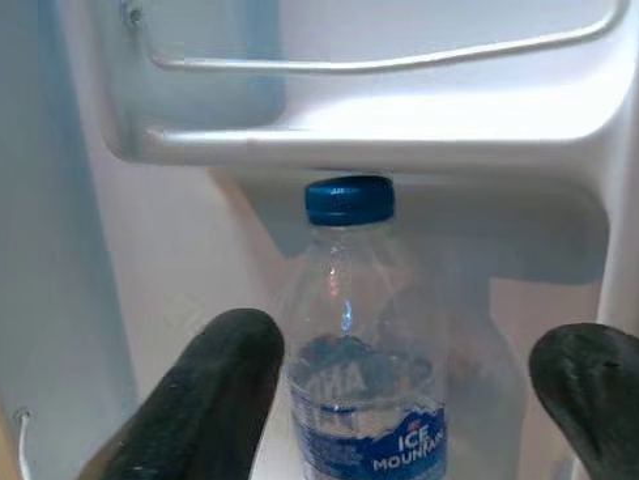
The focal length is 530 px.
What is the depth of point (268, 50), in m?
0.21
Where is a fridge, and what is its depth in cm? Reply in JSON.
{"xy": [576, 151], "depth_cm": 12.3}
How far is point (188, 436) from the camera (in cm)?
6.2
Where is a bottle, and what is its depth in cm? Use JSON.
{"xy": [365, 326], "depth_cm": 17.7}
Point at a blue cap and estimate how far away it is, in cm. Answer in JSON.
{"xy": [344, 202], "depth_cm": 16.4}
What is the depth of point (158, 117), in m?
0.19
